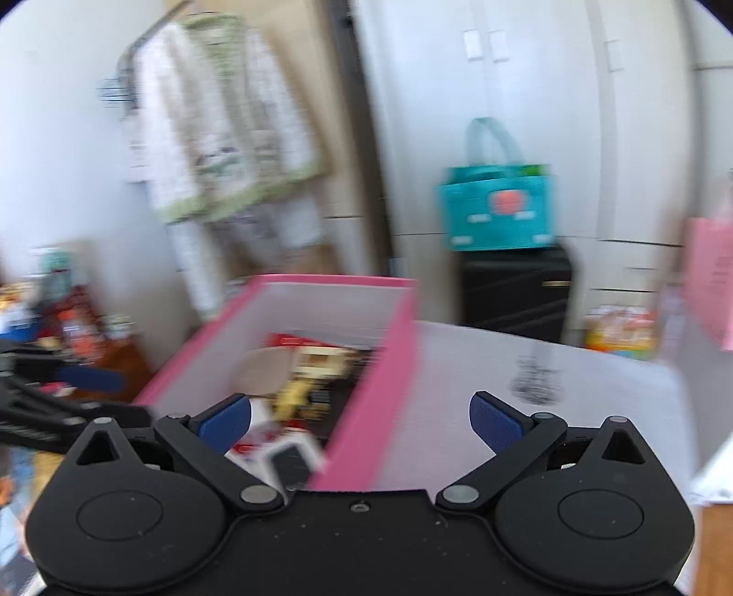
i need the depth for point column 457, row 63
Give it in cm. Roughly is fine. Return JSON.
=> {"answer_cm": 74}
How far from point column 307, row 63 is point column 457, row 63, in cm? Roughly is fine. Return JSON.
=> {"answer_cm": 53}
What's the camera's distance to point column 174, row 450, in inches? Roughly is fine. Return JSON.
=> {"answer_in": 3}
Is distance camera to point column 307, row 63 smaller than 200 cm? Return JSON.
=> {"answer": true}
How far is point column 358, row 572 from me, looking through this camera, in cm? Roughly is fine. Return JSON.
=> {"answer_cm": 4}
